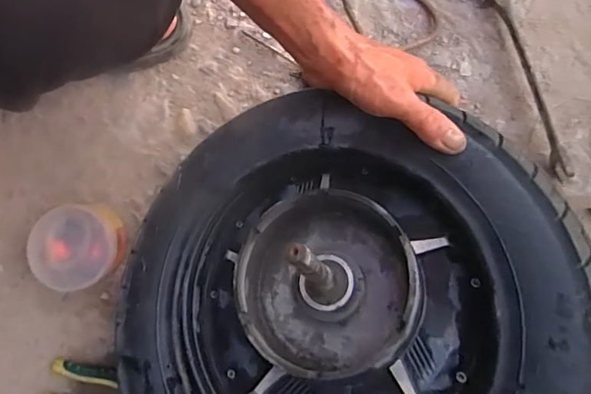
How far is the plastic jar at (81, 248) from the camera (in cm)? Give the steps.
Opposite edges: (25, 248), (125, 248)
Physical size ≈ 10.5 cm
Apparent size = 125 − 25 = 100 px
Focal length ≈ 480 px
Distance = focal length × physical size / apparent size = 480 × 10.5 / 100 = 50.4 cm
